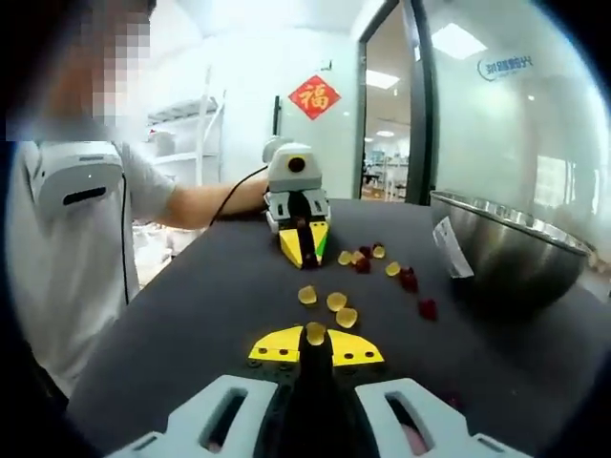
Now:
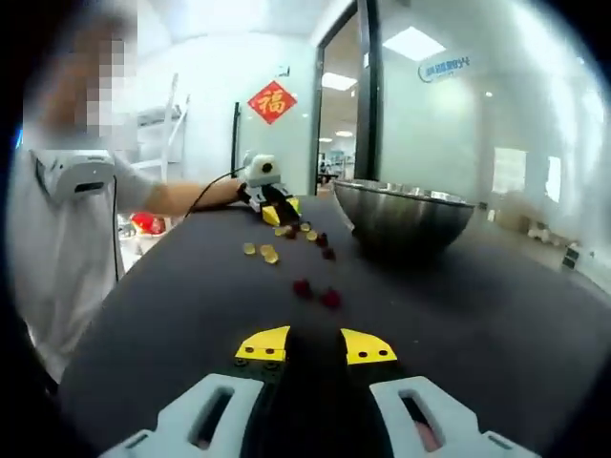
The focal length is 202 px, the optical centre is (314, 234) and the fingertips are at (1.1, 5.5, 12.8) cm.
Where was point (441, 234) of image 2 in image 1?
[555, 285]
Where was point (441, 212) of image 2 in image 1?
[564, 260]
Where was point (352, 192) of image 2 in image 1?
[468, 215]
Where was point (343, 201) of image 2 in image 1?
[455, 224]
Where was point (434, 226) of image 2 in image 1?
[553, 276]
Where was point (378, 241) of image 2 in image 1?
[484, 282]
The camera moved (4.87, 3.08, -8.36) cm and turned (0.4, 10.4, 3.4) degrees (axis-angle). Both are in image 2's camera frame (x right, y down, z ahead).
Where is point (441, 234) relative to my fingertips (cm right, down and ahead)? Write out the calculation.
Match in image 1: (555, 285)
Lens distortion: too large to triangulate
Estimated depth ≈ 18.1 cm
Right of the camera ≈ 13.2 cm
Down from the camera ≈ 0.0 cm
Offset = (right, down, depth) − fingertips = (13.2, 0.0, 18.1) − (1.1, 5.5, 12.8) = (12.1, -5.5, 5.3) cm
If I closed now, would that point be between the fingertips? no
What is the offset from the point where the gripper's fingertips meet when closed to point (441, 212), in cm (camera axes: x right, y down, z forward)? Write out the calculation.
Match in image 1: (564, 260)
Lens distortion: too large to triangulate
Estimated depth ≈ 16.8 cm
Right of the camera ≈ 12.3 cm
Down from the camera ≈ -2.1 cm
Offset = (right, down, depth) − fingertips = (12.3, -2.1, 16.8) − (1.1, 5.5, 12.8) = (11.2, -7.6, 4.0) cm
If I closed now, would that point be between the fingertips? no
